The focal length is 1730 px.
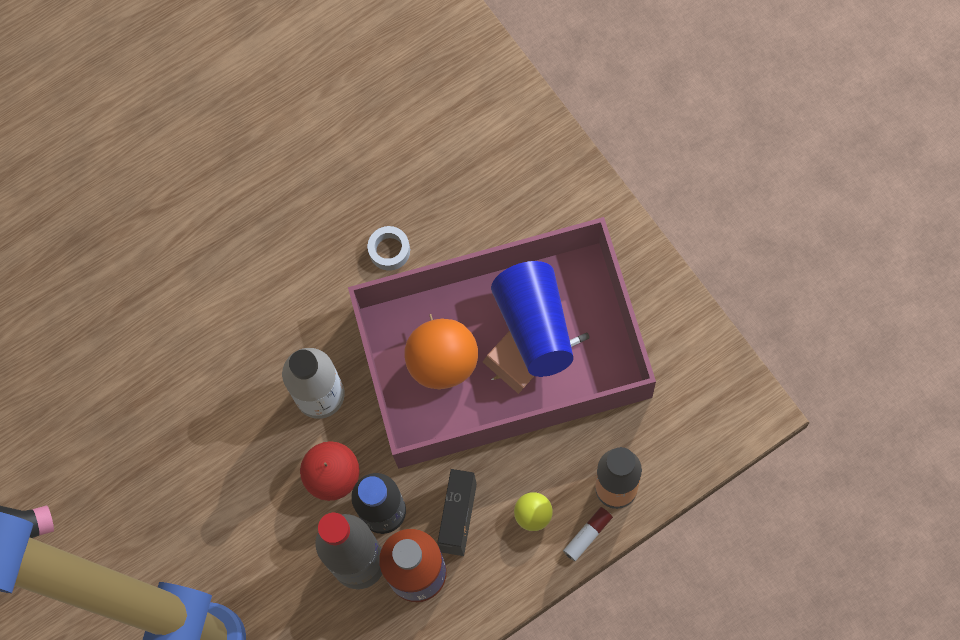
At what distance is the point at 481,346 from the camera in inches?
78.48

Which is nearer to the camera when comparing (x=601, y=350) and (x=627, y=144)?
(x=601, y=350)

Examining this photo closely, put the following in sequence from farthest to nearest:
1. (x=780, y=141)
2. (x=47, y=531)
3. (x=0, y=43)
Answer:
(x=780, y=141), (x=0, y=43), (x=47, y=531)

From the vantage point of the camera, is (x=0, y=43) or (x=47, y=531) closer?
(x=47, y=531)

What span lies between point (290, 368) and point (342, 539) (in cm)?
23.0

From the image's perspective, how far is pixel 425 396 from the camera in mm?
1979

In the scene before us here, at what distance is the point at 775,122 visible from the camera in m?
3.069

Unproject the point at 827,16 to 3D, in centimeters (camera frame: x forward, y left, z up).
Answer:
(312.3, -62.8, 54.8)

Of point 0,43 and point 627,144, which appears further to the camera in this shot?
point 627,144

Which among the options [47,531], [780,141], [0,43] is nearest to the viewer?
[47,531]

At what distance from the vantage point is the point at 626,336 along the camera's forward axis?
198.9 cm

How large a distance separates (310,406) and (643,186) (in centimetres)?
126.4

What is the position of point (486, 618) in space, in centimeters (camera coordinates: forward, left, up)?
(190.8, -0.7, -32.9)

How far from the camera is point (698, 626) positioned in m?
2.825

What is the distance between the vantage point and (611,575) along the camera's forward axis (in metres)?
2.854

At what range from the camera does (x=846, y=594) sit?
9.282ft

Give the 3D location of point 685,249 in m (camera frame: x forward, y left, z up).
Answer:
(3.009, -0.358, 0.123)

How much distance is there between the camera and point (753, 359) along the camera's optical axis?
6.491 feet

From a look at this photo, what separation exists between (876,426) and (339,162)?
1238 millimetres

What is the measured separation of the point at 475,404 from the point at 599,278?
0.681 feet

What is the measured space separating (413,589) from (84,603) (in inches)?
15.25

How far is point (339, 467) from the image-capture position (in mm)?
1903

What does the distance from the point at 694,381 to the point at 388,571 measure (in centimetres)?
42.2
